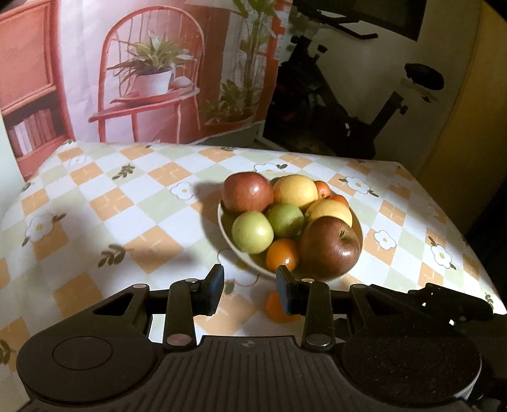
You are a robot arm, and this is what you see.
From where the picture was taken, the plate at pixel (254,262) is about 25.8 cm away.
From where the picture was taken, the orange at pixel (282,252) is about 25.1 cm away.
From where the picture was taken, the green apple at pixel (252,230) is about 25.4 cm away.
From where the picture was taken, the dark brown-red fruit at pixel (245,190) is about 27.7 cm away.
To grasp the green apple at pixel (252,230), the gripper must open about 4.3 cm.
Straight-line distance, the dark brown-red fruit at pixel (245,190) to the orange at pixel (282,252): 8.3 cm.
